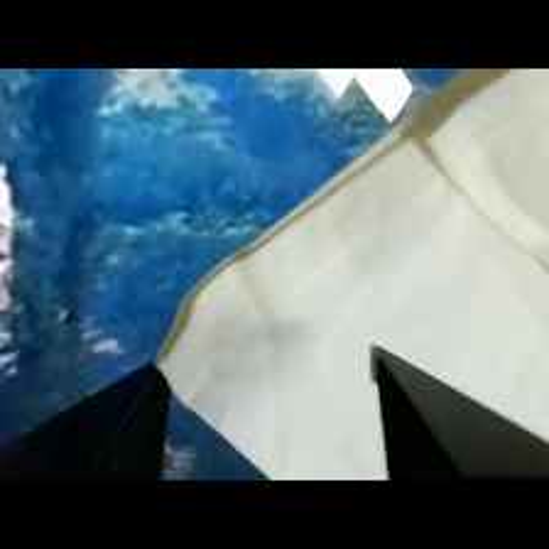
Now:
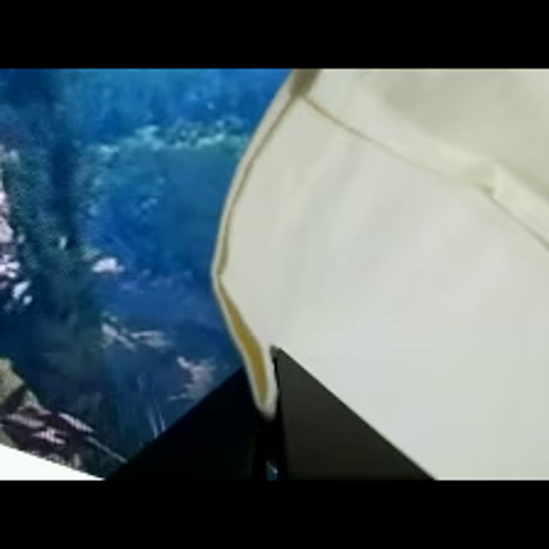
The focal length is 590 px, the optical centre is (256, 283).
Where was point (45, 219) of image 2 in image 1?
[48, 291]
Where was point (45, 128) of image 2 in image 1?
[66, 198]
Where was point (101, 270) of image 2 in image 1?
[100, 351]
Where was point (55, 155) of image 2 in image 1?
[71, 226]
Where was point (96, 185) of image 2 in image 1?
[110, 262]
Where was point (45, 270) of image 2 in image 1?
[37, 342]
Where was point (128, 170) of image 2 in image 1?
[148, 251]
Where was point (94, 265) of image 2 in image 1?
[93, 345]
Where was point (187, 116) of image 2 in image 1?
[220, 203]
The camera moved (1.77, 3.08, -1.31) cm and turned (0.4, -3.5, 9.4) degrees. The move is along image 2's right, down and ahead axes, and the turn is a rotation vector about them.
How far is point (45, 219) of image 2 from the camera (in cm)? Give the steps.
In image 1: (48, 291)
Lens distortion: small
Corrected for the turn = (48, 291) rotated by (-0.4, 3.5, -9.4) degrees = (92, 325)
Disparity in y = 325 - 219 = 106 px
Pixels from centre = 325 - 283 = 42 px
Depth = (focal length * move down - pixels from centre * move ahead) / disparity = (590 * 3.08 - 42 * (-1.31)) / 106 = (1817.2 - (-55.02)) / 106 = 1872.22 / 106 = 17.7 cm
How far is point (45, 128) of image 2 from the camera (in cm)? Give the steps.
In image 1: (66, 198)
Lens distortion: small
Corrected for the turn = (66, 198) rotated by (-0.4, 3.5, -9.4) degrees = (94, 232)
Disparity in y = 232 - 128 = 104 px
Pixels from centre = 232 - 283 = -51 px
Depth = (focal length * move down - pixels from centre * move ahead) / disparity = (590 * 3.08 - (-51) * (-1.31)) / 104 = (1817.2 - 66.81) / 104 = 1750.39 / 104 = 16.8 cm
